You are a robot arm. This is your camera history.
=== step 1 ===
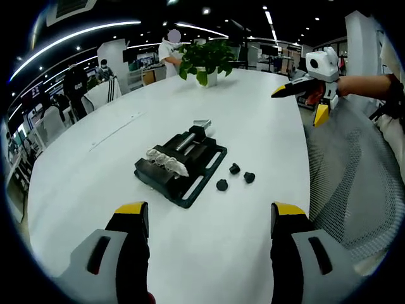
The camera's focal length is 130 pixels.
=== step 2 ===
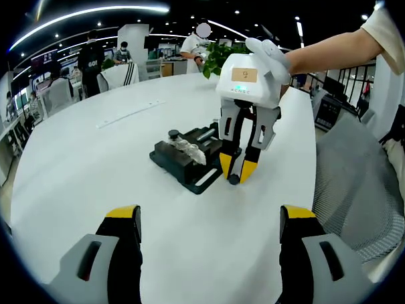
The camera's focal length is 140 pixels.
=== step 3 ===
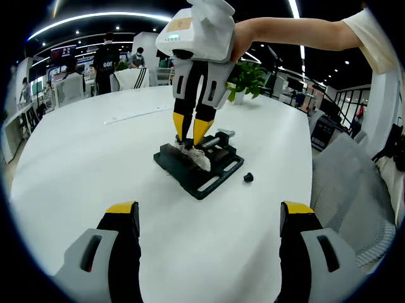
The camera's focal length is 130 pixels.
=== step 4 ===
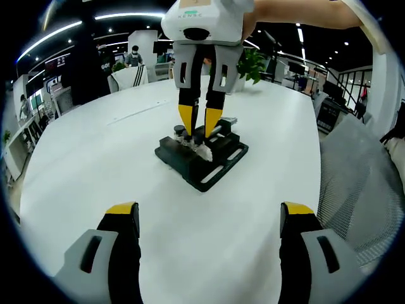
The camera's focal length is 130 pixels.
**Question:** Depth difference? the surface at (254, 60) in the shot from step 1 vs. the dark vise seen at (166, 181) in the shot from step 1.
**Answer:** 4199 mm

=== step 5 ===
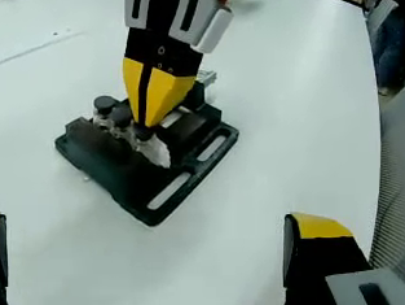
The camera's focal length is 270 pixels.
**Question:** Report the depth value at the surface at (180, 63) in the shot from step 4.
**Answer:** 141 mm

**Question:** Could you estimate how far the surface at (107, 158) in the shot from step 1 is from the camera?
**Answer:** 280 mm

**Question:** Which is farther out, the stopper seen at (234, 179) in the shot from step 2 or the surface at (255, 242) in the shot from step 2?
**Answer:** the stopper seen at (234, 179) in the shot from step 2

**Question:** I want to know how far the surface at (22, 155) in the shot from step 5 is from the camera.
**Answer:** 231 mm

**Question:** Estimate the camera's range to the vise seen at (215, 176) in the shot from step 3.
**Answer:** 244 mm

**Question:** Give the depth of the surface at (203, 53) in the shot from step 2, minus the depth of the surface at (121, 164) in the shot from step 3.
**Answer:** 1062 mm

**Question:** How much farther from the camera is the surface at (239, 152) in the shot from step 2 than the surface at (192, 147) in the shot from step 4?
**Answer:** 94 mm

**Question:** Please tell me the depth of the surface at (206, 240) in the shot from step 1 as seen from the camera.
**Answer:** 143 mm

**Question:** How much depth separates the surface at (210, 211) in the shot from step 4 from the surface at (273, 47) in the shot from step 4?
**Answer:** 1428 mm

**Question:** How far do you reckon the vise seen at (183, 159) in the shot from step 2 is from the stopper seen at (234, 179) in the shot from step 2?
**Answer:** 91 mm

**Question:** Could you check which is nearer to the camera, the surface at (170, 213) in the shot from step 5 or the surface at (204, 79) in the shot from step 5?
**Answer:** the surface at (170, 213) in the shot from step 5

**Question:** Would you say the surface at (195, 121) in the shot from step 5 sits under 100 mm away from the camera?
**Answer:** no

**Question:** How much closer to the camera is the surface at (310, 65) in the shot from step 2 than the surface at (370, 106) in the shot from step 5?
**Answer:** 273 mm

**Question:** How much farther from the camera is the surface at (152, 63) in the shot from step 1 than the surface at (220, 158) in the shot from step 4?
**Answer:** 4434 mm

